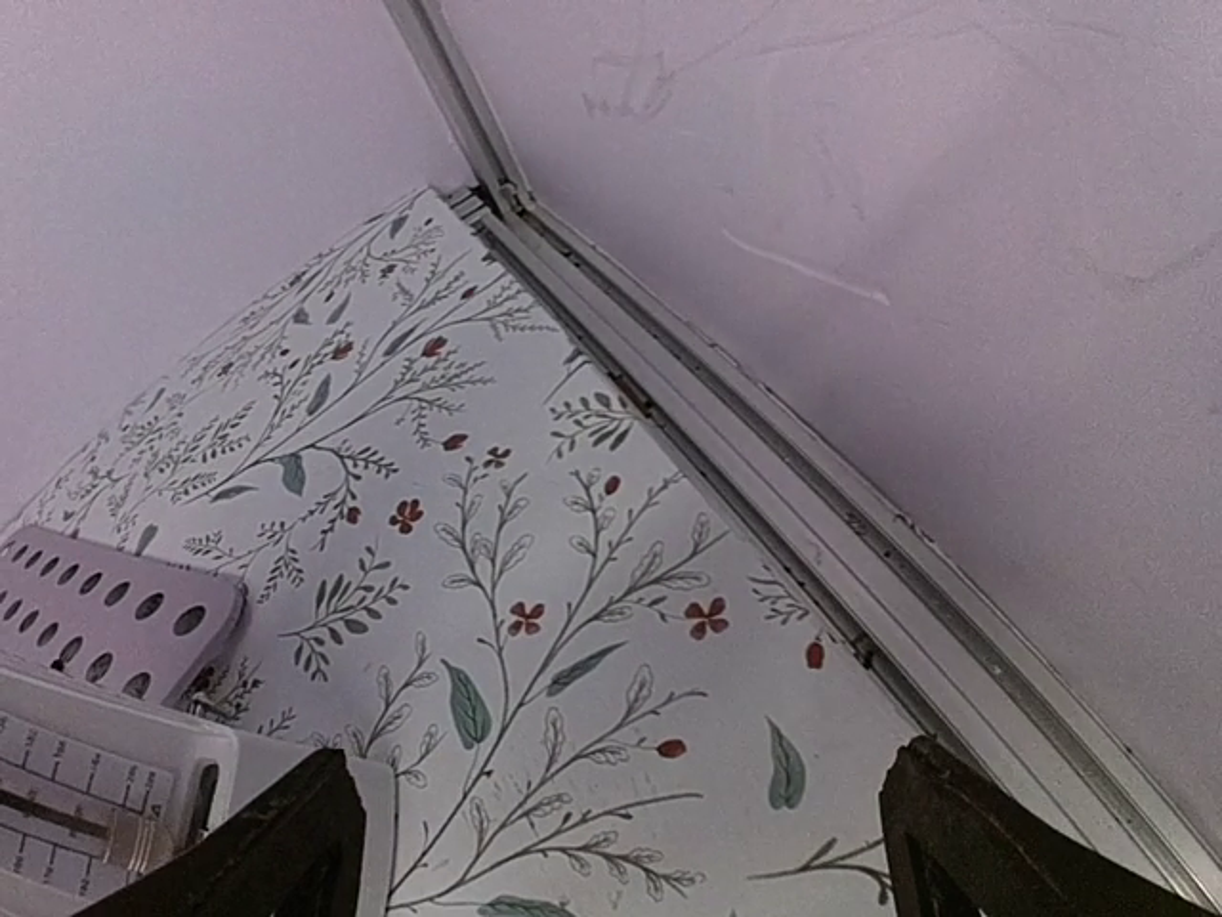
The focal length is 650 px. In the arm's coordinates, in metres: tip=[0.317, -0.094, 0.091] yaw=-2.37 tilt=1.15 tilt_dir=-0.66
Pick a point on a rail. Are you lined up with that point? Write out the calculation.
Rail: pixel (764, 457)
Going straight down, the gripper lands at: (715, 833)
Gap right in the picture ≈ 0.028 m
Gap up in the picture ≈ 0.141 m
Picture right, in the arm's axes = (cos(yaw), sin(yaw)) = (cos(-2.37), sin(-2.37)) = (-0.717, -0.697)
Picture up, in the arm's axes = (-sin(yaw), cos(yaw)) = (0.697, -0.717)
Move = gap right · picture right + gap up · picture up = 0.028 · (-0.717, -0.697) + 0.141 · (0.697, -0.717) = (0.078, -0.121) m
Goal = tip + move = (0.317, -0.094) + (0.078, -0.121) = (0.395, -0.215) m
Distance to move = √(0.078² + (-0.121)²) = 0.144 m
Lined up (within 0.02 m)? 0.144 ≥ 0.02, so no
